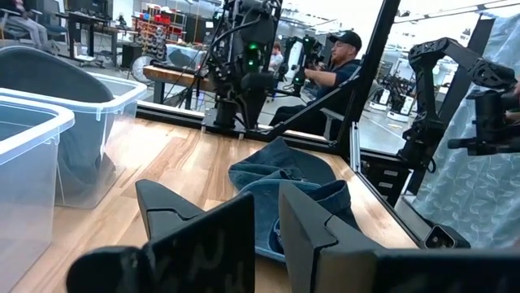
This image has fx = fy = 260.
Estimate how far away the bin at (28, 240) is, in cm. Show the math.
True size ≈ 16.3 cm
Edges: (36, 102), (36, 259)
Size in pixels = 259 - 102 = 157 px
Distance = focal length * true size / size in pixels = 260 * 16.3 / 157 = 27.0 cm
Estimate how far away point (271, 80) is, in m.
0.54
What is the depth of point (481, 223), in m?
2.19
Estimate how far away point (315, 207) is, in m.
0.08
